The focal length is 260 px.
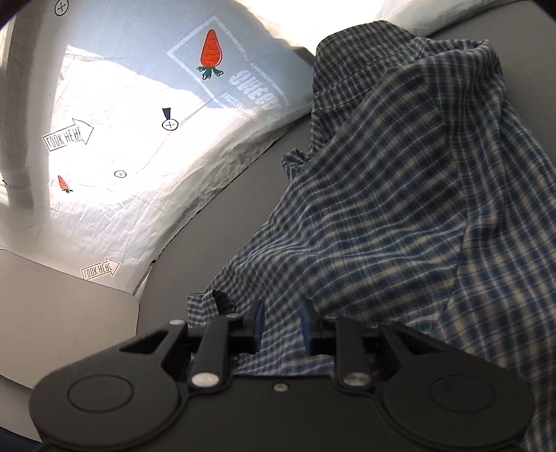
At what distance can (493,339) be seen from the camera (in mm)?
97

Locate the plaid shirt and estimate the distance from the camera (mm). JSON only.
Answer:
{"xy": [410, 215], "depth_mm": 166}

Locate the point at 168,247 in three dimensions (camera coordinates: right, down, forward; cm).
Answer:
(-29.8, 1.7, 62.4)

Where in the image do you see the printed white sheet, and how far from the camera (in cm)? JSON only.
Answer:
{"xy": [145, 194], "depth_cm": 51.7}

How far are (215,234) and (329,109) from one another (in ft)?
0.870

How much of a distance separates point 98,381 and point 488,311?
16.8 cm

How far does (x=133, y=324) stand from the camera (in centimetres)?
66.0

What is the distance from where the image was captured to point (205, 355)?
6.6cm

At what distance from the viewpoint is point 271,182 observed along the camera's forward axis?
34.0 centimetres

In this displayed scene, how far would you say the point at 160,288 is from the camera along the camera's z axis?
575 mm

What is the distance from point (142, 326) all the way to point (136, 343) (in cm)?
67.4

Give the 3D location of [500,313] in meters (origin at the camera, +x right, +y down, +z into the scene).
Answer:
(0.116, 0.039, 0.099)

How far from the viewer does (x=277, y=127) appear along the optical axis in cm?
35.4

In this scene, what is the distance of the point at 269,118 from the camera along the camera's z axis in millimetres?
358

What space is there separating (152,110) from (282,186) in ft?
0.765

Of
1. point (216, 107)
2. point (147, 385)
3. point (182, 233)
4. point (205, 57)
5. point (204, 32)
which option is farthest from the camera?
point (182, 233)

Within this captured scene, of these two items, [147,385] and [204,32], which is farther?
[204,32]

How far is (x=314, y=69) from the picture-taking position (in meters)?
0.275

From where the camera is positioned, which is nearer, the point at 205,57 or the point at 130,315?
the point at 205,57
